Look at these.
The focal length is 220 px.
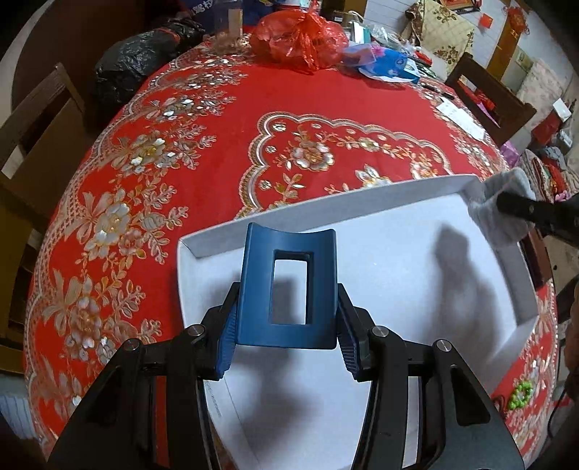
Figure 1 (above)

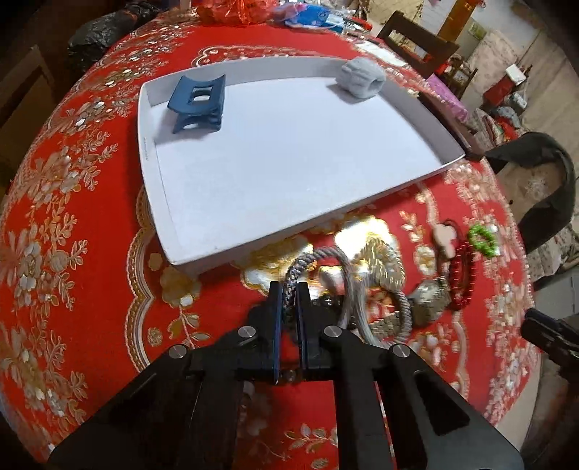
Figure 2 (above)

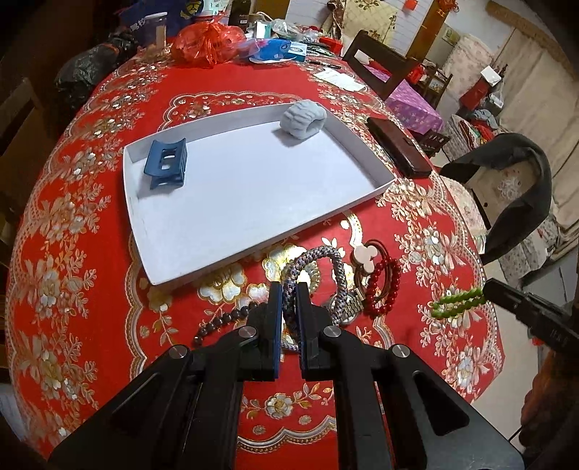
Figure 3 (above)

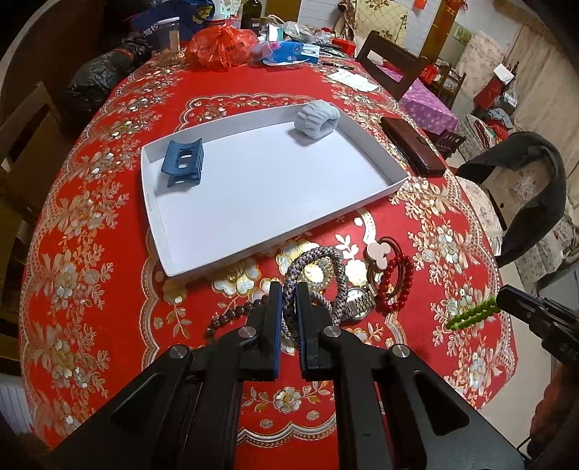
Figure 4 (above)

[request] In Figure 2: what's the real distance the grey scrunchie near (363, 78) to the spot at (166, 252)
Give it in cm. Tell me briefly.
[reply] Roughly 28.4 cm.
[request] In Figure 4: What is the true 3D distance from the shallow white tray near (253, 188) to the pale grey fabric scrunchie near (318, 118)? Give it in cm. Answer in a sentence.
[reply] The distance is about 15.1 cm.
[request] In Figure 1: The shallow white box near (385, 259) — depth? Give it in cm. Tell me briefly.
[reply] Approximately 17.4 cm.
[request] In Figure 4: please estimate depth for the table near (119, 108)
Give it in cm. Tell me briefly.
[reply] Somewhere near 35.2 cm.
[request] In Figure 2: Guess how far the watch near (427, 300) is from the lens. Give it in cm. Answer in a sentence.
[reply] The depth is 14.0 cm.
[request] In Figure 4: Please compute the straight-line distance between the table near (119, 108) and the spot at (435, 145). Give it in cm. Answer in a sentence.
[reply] The distance is about 178.2 cm.
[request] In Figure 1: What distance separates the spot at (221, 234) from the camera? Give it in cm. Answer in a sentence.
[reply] The depth is 14.9 cm.
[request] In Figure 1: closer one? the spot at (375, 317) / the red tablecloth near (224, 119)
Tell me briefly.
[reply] The spot at (375, 317), it seems.
